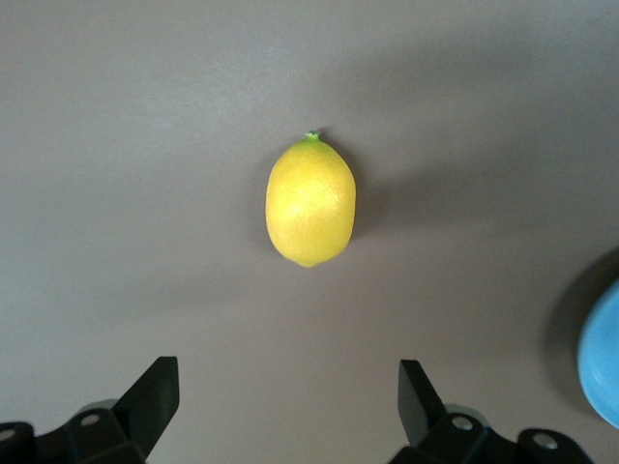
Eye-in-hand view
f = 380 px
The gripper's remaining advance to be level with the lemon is 8 cm.
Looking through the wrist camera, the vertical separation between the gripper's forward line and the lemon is 8 cm up.
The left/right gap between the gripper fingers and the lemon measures 1 cm to the right.
